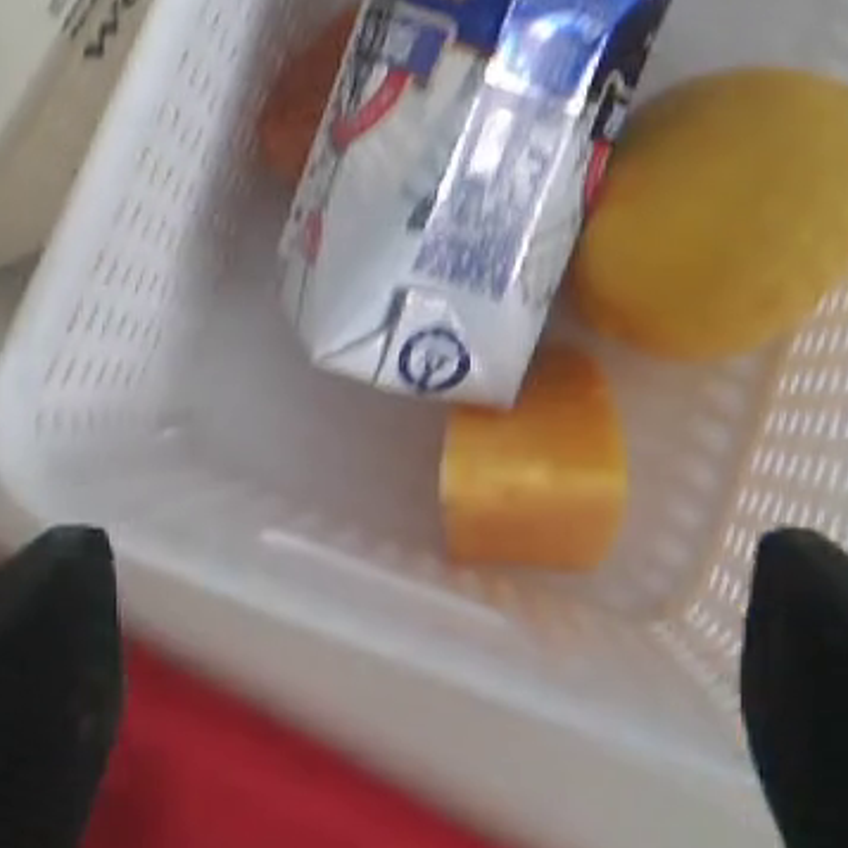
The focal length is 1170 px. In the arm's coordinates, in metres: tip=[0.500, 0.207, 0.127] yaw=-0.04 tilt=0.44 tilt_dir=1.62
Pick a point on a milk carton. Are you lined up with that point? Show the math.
Milk carton: pixel (483, 119)
Spot straight below the gripper: (447, 510)
Error right in the image: about 0.005 m
Error up in the image: about 0.069 m
Image right, in the arm's axes = (cos(yaw), sin(yaw)) = (cos(-0.04), sin(-0.04)) = (0.999, -0.040)
Image up, in the arm's axes = (-sin(yaw), cos(yaw)) = (0.040, 0.999)
Move = error right * image right + error up * image up = 0.005 * (0.999, -0.040) + 0.069 * (0.040, 0.999) = (0.008, 0.069) m
Target = tip + move = (0.500, 0.207) + (0.008, 0.069) = (0.508, 0.276) m
Distance to move = sqrt(0.008^2 + 0.069^2) = 0.069 m
Lined up (within 0.02 m)? 0.069 >= 0.02, so no
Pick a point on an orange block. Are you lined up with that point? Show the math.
Orange block: pixel (530, 462)
Spot straight below the gripper: (447, 510)
Error right in the image: about 0.015 m
Error up in the image: about 0.009 m
Image right, in the arm's axes = (cos(yaw), sin(yaw)) = (cos(-0.04), sin(-0.04)) = (0.999, -0.040)
Image up, in the arm's axes = (-sin(yaw), cos(yaw)) = (0.040, 0.999)
Move = error right * image right + error up * image up = 0.015 * (0.999, -0.040) + 0.009 * (0.040, 0.999) = (0.015, 0.008) m
Target = tip + move = (0.500, 0.207) + (0.015, 0.008) = (0.515, 0.215) m
Distance to move = sqrt(0.015^2 + 0.008^2) = 0.017 m
Lined up (within 0.02 m)? 0.017 < 0.02, so yes
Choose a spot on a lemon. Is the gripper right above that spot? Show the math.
Lemon: pixel (723, 212)
Spot straight below the gripper: (447, 510)
Error right in the image: about 0.052 m
Error up in the image: about 0.056 m
Image right, in the arm's axes = (cos(yaw), sin(yaw)) = (cos(-0.04), sin(-0.04)) = (0.999, -0.040)
Image up, in the arm's axes = (-sin(yaw), cos(yaw)) = (0.040, 0.999)
Move = error right * image right + error up * image up = 0.052 * (0.999, -0.040) + 0.056 * (0.040, 0.999) = (0.054, 0.054) m
Target = tip + move = (0.500, 0.207) + (0.054, 0.054) = (0.554, 0.261) m
Distance to move = sqrt(0.054^2 + 0.054^2) = 0.076 m
Lined up (within 0.02 m)? 0.076 >= 0.02, so no
